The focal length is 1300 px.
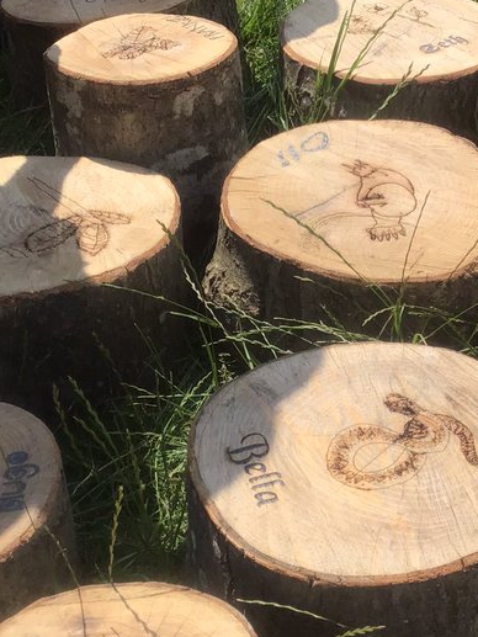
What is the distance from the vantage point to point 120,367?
7.63ft

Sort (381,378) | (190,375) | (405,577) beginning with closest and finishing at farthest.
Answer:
(405,577) → (381,378) → (190,375)

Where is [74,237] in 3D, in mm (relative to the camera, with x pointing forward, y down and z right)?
(2293, -142, -287)

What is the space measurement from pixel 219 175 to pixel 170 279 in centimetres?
50

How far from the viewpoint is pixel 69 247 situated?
7.45 ft

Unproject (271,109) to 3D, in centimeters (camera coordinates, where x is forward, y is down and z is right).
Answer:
(316, -51, 8)

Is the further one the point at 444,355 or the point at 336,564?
the point at 444,355

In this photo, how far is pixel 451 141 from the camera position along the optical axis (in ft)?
8.12

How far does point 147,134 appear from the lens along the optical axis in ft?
8.72

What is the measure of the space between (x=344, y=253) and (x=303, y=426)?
18.5 inches

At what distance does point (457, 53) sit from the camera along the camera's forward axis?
2806 mm

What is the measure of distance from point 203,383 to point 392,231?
1.52ft

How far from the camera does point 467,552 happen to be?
162 centimetres

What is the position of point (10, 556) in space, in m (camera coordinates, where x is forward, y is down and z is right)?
(1.75, 0.32, -0.30)

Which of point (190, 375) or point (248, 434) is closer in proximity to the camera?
point (248, 434)

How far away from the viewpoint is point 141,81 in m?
2.60

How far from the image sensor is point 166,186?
2.41 metres

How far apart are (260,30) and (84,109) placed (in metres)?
0.92

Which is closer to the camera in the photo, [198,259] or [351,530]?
[351,530]

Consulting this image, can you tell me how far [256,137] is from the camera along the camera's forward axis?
3.13 meters

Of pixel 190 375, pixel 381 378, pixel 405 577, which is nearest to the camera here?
pixel 405 577

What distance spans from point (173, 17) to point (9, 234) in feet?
2.56

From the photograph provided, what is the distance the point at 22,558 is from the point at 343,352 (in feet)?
1.81
